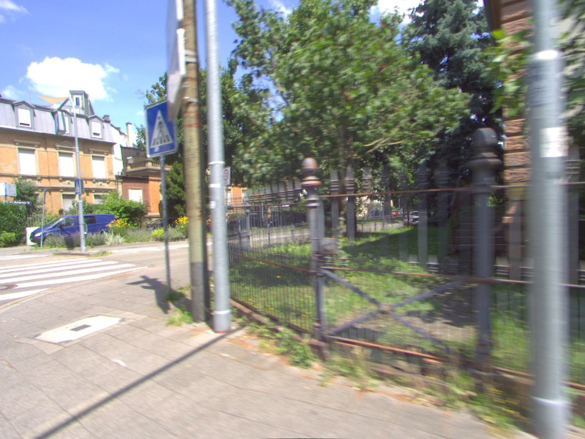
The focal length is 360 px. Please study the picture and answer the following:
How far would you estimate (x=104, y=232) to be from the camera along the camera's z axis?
20.7m

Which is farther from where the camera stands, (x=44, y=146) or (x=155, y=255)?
(x=44, y=146)

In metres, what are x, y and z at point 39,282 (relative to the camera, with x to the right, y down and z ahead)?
(-5.88, 1.42, 8.51)

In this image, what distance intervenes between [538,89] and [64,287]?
8979mm

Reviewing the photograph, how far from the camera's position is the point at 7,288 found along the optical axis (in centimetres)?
781

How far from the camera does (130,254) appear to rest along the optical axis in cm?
1392

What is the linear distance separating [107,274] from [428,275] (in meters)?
8.10

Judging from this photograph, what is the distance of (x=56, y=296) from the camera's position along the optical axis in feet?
23.2

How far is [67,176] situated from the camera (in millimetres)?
29412

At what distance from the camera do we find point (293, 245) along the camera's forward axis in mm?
10430

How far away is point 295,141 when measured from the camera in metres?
4.60

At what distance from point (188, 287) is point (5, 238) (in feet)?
74.1

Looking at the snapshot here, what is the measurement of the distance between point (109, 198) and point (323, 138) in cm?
3093

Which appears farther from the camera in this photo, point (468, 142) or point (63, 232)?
point (63, 232)

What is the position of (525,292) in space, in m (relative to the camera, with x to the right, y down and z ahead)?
(2.93, 0.88, 4.41)

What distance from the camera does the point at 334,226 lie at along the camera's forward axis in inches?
211

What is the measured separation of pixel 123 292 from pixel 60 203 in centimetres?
2712

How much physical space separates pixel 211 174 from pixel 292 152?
1.47 meters

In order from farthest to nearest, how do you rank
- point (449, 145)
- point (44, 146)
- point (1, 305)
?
point (44, 146)
point (449, 145)
point (1, 305)

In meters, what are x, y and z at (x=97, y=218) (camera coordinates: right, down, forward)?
(-13.39, -0.04, 25.03)

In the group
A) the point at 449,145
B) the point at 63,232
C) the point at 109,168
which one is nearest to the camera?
the point at 449,145

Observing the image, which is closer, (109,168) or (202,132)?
(202,132)

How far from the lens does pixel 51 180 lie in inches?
1125
